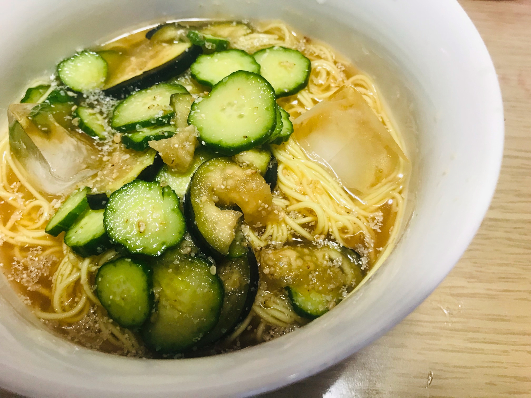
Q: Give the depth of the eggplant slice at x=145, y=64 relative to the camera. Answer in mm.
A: Depth: 192 mm.
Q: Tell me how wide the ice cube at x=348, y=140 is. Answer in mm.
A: Around 28 mm across.
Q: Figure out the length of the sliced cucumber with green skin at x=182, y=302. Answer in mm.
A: About 32 mm.
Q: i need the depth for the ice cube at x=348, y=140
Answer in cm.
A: About 17.3 cm.
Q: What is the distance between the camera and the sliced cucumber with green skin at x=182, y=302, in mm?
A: The sliced cucumber with green skin at x=182, y=302 sits about 142 mm away.
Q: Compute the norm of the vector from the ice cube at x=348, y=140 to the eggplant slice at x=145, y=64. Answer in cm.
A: That's roughly 9.5 cm.
